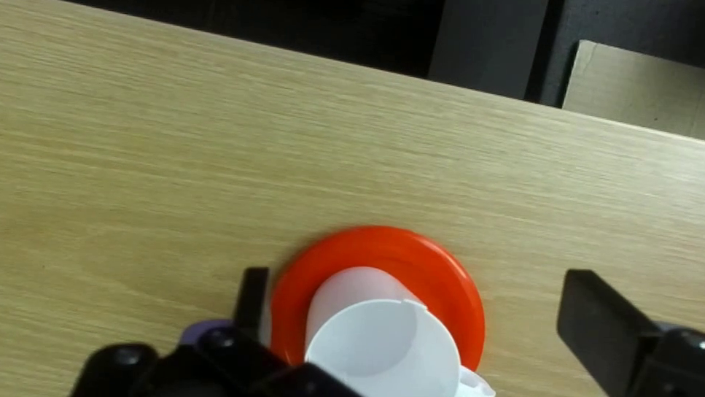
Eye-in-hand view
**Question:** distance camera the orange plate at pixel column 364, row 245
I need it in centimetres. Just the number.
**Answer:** 32.2

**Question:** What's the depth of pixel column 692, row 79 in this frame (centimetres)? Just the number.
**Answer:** 57.1

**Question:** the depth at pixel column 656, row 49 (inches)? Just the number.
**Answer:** 22.4

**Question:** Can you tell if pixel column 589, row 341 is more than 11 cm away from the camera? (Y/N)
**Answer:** Y.

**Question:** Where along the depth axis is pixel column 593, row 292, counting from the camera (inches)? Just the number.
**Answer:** 5.7

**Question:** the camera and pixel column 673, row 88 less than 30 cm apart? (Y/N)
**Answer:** N.

